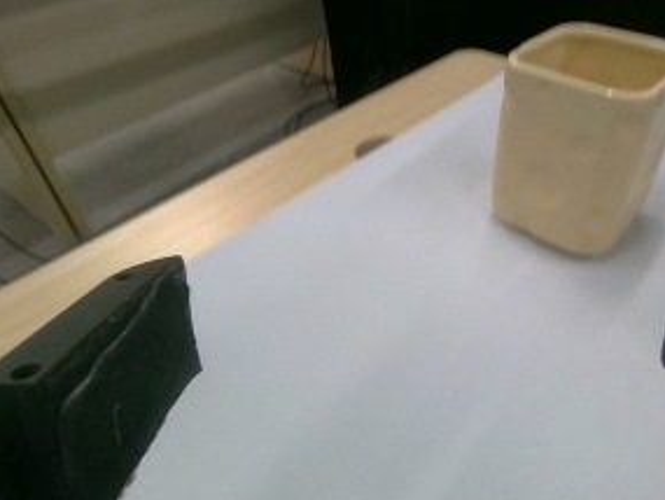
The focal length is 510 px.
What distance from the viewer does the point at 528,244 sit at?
1.026 ft

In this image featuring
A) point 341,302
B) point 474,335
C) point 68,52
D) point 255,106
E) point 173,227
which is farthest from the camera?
point 255,106

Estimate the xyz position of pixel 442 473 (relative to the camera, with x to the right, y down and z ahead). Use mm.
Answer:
(47, 96, 215)

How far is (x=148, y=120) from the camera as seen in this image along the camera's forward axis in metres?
1.444

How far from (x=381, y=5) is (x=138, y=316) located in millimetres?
1211

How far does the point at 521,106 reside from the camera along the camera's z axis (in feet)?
0.866

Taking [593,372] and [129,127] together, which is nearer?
[593,372]

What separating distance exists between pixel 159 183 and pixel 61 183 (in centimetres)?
32.8

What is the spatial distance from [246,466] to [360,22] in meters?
1.185

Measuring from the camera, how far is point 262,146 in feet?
5.621

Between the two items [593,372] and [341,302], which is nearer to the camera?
[593,372]

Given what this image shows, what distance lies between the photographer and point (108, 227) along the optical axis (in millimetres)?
1494

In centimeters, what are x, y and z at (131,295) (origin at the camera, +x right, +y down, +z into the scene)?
(-3.0, 0.7, 7.9)

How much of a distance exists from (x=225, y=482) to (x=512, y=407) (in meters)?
0.133

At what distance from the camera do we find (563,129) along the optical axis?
25.2 cm

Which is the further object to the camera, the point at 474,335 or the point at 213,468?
the point at 474,335

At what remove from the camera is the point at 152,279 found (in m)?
0.083

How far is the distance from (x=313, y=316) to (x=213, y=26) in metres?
1.373

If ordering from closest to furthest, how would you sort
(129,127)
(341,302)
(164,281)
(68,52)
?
(164,281) < (341,302) < (68,52) < (129,127)

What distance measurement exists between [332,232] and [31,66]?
116.4 cm

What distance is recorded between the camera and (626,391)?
231mm

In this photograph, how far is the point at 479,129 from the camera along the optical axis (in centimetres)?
42.3

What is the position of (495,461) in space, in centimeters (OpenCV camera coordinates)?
(7.1, 9.2, 21.5)
